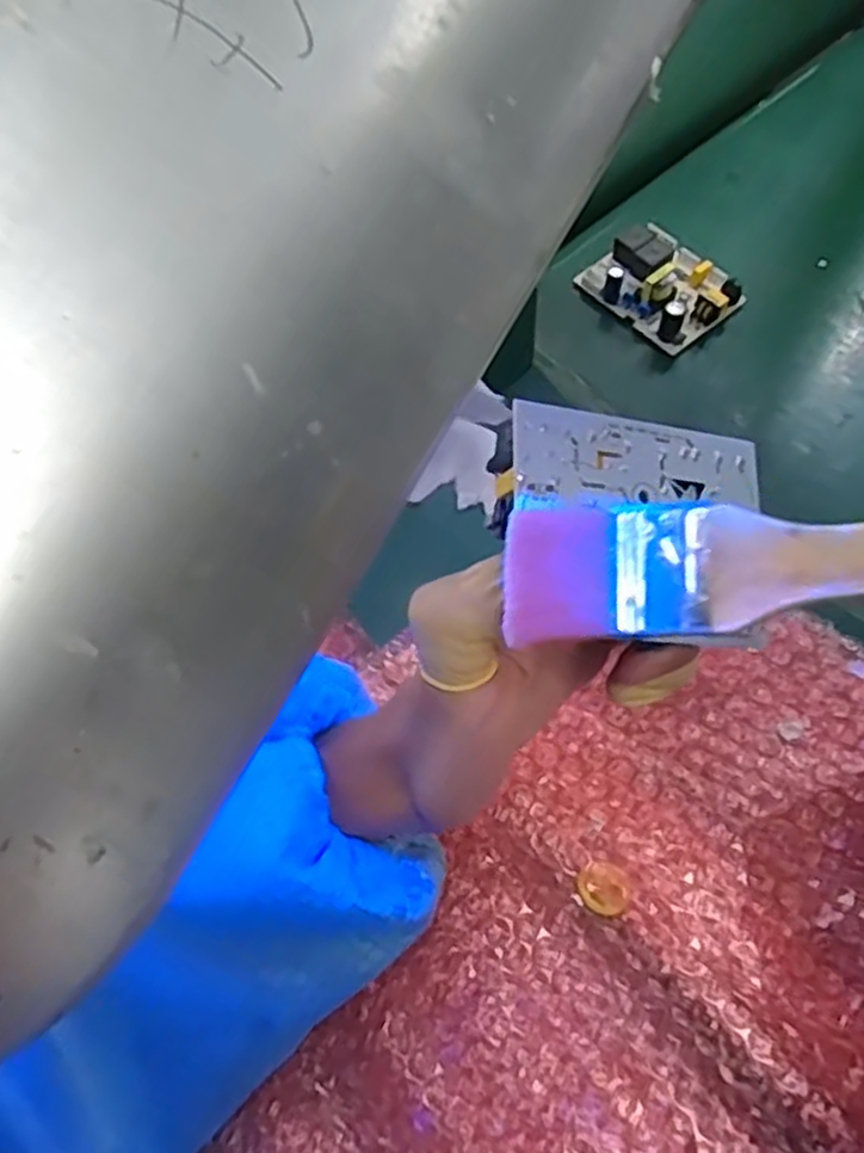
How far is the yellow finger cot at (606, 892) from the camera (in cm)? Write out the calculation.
Edge pixels: (605, 861), (605, 917)
Physical size ≈ 2.2 cm
Size in the image = 917 − 861 = 56 px
Focal length ≈ 830 px
Depth = focal length × physical size / size in the image = 830 × 2.2 / 56 = 32.6 cm
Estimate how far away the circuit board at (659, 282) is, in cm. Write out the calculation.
Edge pixels: (614, 238), (726, 320)
Physical size ≈ 8.0 cm
Size in the image = √((726 − 614)² + (320 − 238)²) = 139 px
Depth = focal length × physical size / size in the image = 830 × 8.0 / 139 = 47.8 cm
